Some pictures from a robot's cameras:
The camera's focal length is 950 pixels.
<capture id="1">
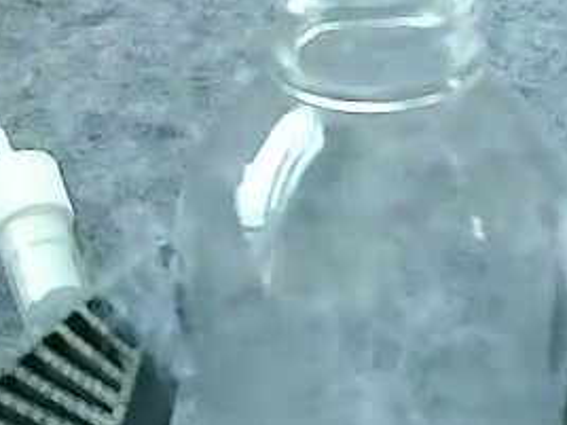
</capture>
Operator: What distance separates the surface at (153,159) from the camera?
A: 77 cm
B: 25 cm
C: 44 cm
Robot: B
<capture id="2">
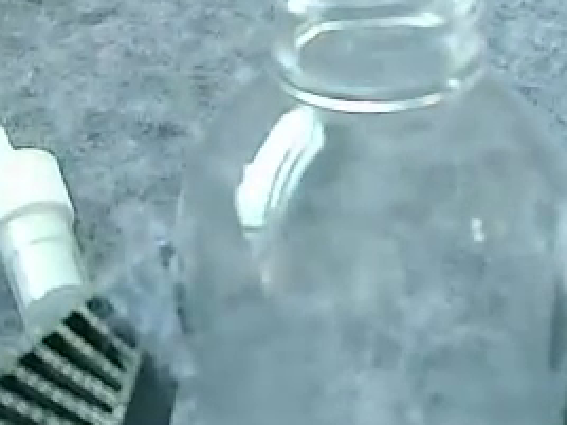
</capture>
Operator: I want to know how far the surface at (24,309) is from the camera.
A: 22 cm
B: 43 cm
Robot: A
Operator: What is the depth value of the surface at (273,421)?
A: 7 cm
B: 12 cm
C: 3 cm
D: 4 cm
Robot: B
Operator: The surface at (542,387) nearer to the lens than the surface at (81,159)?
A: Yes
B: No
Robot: A
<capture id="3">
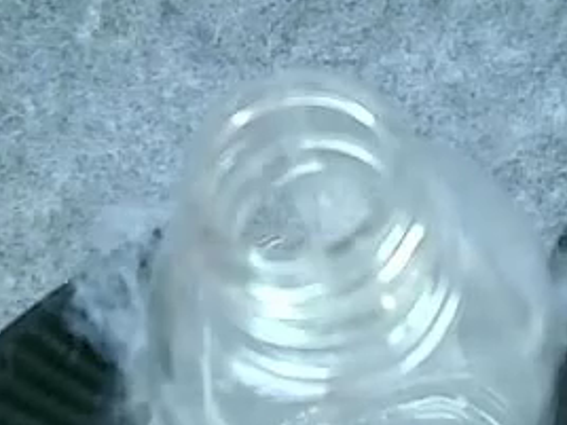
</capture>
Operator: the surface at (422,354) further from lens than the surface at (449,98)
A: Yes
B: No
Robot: B
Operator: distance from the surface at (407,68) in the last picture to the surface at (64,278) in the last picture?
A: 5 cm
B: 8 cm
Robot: B
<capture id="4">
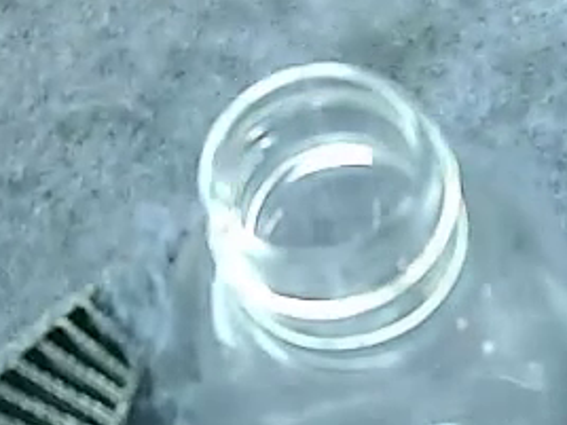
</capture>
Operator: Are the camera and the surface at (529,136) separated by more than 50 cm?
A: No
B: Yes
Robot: A
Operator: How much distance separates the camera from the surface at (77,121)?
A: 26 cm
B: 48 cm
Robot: A
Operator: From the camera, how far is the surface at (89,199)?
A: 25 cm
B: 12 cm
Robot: A
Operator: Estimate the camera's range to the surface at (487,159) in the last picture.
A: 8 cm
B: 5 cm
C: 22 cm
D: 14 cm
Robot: C
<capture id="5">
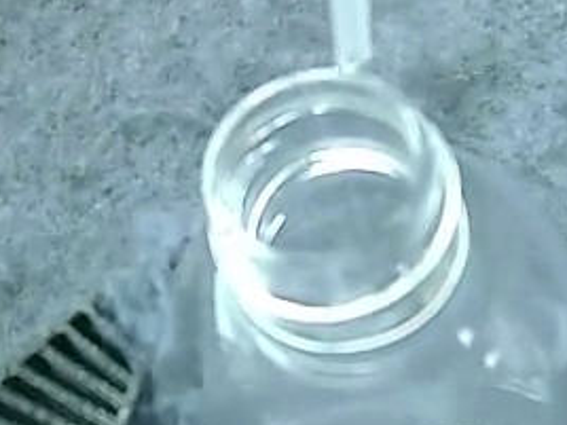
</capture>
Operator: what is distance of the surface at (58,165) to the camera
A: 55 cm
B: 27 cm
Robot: B
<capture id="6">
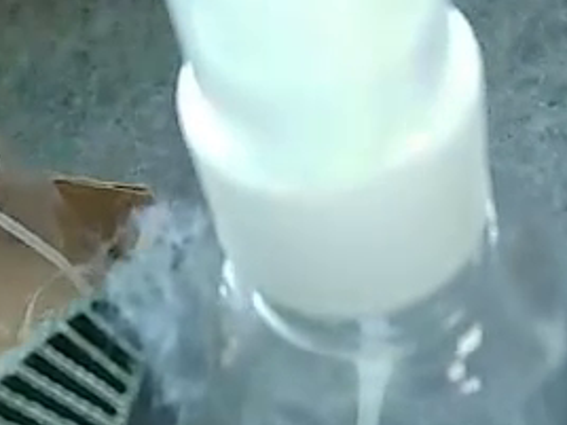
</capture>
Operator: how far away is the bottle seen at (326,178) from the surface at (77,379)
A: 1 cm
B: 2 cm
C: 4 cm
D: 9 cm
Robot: C
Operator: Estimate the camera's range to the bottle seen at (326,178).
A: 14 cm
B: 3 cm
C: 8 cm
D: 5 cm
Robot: C
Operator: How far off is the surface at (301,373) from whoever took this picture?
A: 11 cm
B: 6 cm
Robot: A
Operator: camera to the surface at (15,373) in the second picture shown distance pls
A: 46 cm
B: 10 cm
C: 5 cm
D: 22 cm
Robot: B
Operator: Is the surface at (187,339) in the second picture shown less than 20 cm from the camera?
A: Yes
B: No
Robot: A
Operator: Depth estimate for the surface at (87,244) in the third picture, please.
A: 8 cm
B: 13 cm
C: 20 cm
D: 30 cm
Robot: C
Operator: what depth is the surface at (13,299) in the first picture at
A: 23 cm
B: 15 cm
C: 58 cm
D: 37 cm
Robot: A
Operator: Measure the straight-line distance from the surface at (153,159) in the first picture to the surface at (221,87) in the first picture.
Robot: 3 cm
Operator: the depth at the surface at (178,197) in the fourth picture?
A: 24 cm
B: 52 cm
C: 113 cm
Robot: A
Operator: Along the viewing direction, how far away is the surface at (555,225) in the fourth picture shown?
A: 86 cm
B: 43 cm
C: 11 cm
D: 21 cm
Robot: D
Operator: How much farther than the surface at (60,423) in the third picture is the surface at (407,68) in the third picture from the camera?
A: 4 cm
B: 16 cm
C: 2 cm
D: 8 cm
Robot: D
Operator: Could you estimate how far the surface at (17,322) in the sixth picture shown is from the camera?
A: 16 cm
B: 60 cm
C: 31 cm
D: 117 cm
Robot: C
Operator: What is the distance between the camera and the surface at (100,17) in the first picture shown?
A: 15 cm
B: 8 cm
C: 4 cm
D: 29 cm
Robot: D
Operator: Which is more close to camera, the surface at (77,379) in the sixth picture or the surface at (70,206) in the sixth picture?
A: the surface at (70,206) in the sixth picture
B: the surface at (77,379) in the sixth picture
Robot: B
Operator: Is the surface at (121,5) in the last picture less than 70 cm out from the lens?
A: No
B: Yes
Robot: B
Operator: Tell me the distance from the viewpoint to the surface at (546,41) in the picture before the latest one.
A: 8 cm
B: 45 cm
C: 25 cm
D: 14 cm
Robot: C
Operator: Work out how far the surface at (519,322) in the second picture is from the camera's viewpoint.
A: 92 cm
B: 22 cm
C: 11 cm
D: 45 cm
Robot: C
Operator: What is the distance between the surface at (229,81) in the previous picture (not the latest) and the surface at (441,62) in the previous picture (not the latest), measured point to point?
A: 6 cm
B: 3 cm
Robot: A
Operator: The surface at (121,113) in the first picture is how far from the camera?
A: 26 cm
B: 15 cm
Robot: A
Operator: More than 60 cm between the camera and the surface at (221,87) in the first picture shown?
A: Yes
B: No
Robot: B
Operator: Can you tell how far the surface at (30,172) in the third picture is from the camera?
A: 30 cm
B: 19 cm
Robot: B
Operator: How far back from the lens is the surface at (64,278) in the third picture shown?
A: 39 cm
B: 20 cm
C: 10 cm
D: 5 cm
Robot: B
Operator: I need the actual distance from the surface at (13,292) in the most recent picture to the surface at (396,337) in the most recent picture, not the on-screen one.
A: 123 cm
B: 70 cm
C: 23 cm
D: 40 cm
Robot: C
